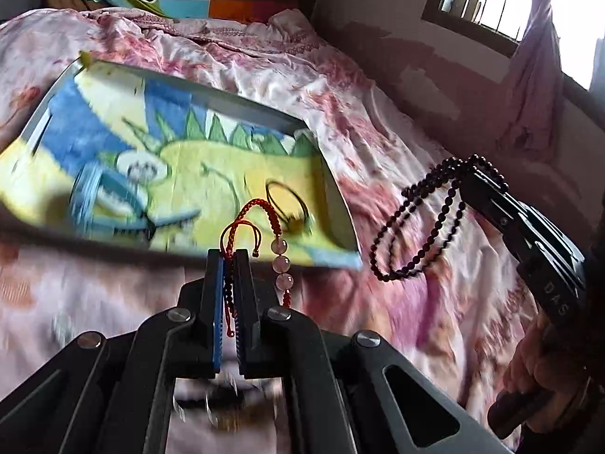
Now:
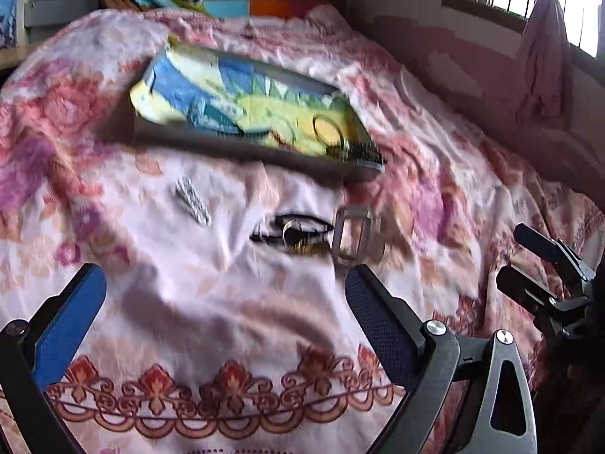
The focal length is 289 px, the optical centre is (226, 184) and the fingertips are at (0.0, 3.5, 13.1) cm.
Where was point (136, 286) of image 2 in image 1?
out of view
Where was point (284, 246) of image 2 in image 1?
[207, 418]
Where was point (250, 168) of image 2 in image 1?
[164, 282]
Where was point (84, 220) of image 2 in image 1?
out of view
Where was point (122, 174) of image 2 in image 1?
out of view
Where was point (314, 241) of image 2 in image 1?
[251, 400]
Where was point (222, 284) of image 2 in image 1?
out of view
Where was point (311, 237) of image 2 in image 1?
[248, 394]
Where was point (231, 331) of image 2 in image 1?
out of view
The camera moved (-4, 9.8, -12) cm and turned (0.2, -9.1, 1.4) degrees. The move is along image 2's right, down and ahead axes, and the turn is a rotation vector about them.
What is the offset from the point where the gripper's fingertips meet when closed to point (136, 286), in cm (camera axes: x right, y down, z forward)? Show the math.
Match in image 1: out of view, so can't triangulate
Estimated depth ≈ 18.9 cm
Right of the camera ≈ -6.4 cm
Down from the camera ≈ 7.2 cm
Offset = (right, down, depth) − fingertips = (-6.4, 7.2, 18.9) − (0.0, 3.5, 13.1) = (-6.4, 3.7, 5.8) cm
Between the fingers? no
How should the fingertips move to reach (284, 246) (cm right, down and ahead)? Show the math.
Match in image 1: (207, 418)
Lens distortion: too large to triangulate
Estimated depth ≈ 26.7 cm
Right of the camera ≈ 5.5 cm
Down from the camera ≈ 5.9 cm
Offset = (right, down, depth) − fingertips = (5.5, 5.9, 26.7) − (0.0, 3.5, 13.1) = (5.5, 2.4, 13.6) cm
Between the fingers? no
